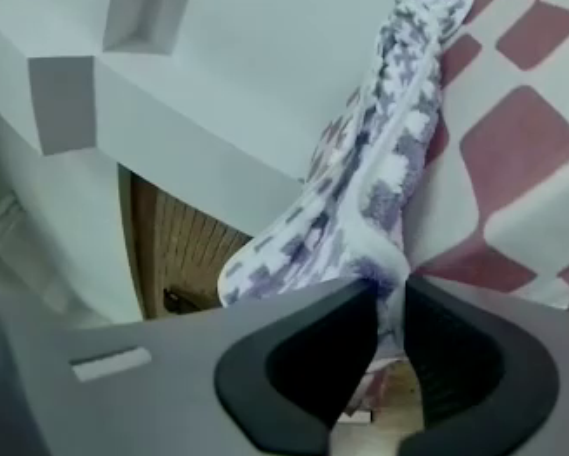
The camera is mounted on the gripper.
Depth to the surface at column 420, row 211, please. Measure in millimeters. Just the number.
178
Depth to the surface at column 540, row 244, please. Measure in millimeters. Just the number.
105
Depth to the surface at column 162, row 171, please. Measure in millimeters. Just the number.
961
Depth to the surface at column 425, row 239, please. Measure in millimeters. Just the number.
163
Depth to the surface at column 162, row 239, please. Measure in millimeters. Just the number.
1886
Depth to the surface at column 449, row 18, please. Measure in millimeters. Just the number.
222
